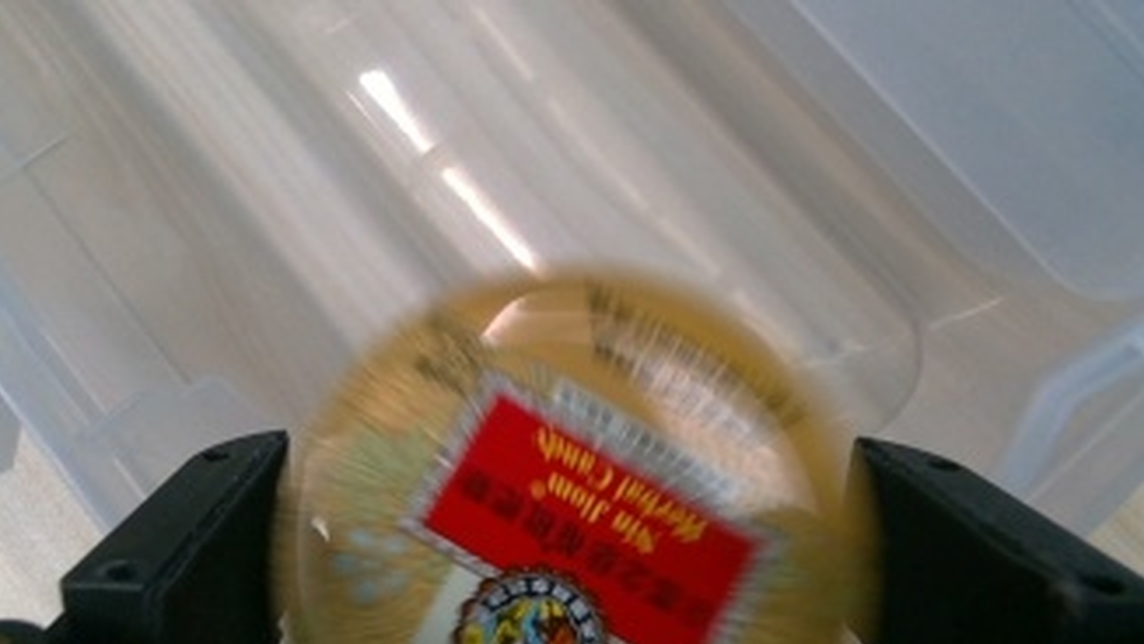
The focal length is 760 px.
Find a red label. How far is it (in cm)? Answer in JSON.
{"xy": [544, 502], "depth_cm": 7.9}
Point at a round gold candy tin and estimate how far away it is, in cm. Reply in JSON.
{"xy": [575, 582], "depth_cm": 7.8}
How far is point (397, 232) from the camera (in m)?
0.22
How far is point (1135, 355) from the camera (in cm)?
22.3
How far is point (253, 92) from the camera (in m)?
0.23
